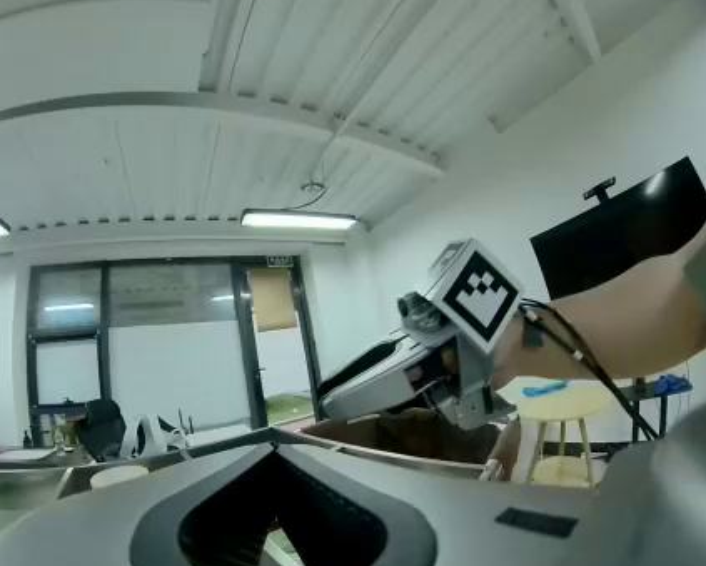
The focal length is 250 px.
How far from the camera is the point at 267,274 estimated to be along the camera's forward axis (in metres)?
3.400

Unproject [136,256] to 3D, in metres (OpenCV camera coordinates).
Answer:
(-2.549, -0.419, 2.315)

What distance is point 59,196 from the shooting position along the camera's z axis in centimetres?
131.2

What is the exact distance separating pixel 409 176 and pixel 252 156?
187.5cm

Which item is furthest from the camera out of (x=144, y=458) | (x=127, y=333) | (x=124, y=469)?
(x=127, y=333)

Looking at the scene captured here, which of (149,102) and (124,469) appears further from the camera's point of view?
(149,102)

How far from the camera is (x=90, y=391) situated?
158.2 cm

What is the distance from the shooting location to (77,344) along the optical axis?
164.6 cm

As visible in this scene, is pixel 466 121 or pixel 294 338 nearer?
pixel 466 121

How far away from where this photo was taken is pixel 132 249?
2235 mm

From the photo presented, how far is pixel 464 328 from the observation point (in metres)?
0.187

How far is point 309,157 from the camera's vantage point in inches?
94.82

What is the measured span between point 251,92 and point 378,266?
110.94 inches

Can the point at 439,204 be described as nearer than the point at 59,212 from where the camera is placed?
No

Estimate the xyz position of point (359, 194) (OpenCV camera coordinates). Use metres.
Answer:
(0.111, -1.132, 3.271)

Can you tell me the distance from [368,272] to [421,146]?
1.848 meters

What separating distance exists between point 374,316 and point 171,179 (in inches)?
121.72

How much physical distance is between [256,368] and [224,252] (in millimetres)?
1591

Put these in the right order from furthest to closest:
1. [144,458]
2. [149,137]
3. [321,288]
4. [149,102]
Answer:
1. [321,288]
2. [149,137]
3. [149,102]
4. [144,458]

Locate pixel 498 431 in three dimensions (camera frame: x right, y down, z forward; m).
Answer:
(0.313, 0.284, 0.456)

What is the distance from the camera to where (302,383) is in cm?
315.4

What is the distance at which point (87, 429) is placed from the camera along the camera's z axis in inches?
32.75

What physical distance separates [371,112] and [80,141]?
2.398 metres
